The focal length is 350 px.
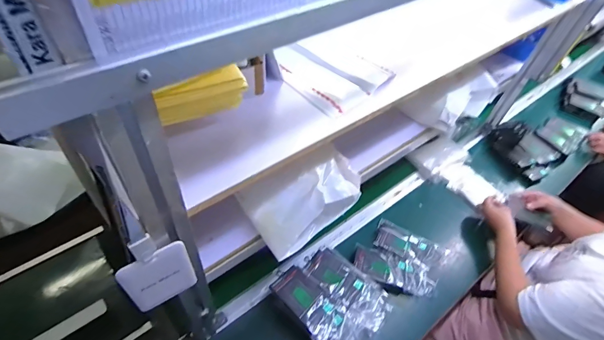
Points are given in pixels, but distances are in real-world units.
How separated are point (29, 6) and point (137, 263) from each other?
24.5cm

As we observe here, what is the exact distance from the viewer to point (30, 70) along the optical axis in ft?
0.602

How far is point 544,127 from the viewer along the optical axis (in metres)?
1.293

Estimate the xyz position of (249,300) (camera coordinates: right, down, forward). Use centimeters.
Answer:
(-12.3, 30.7, 82.3)

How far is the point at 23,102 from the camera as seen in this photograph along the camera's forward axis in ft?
0.581

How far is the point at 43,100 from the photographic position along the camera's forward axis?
0.600 ft

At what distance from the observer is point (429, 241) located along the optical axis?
956 mm

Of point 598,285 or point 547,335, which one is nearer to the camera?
point 598,285

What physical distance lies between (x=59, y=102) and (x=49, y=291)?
78.5 centimetres

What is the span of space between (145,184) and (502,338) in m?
1.012

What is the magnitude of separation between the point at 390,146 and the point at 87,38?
2.528ft

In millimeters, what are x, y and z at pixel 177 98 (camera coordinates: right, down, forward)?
(-158, -92, 445)

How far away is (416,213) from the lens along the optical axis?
1034 millimetres

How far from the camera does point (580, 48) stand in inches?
63.70

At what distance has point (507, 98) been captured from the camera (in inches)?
46.62

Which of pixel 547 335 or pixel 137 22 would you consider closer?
pixel 137 22

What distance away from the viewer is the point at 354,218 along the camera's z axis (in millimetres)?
1014

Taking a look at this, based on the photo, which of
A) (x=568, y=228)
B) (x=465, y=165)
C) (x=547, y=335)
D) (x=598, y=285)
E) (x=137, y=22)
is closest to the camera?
(x=137, y=22)

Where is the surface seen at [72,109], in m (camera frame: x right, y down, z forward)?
(-0.130, -0.034, 0.198)

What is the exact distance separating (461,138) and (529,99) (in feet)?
1.448

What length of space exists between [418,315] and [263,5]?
819 mm

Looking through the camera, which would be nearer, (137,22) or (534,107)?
(137,22)

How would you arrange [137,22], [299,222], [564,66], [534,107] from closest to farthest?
[137,22] → [299,222] → [534,107] → [564,66]
